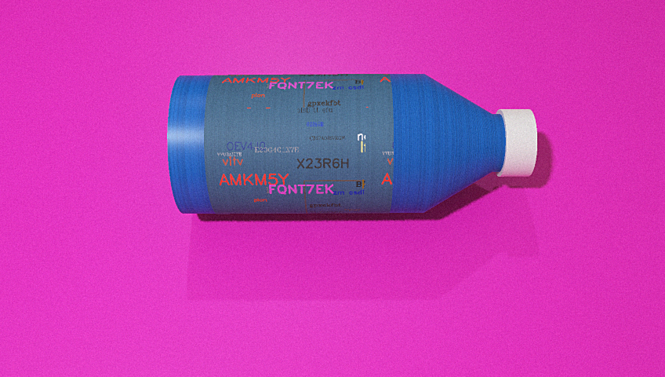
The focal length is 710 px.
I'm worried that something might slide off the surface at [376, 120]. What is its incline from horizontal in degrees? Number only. 18
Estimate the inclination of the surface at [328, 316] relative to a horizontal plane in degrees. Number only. 0
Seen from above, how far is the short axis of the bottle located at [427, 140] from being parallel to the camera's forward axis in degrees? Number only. 0
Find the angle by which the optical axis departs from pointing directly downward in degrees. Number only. 31
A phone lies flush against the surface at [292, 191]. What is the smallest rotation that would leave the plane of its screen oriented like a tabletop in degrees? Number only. 74
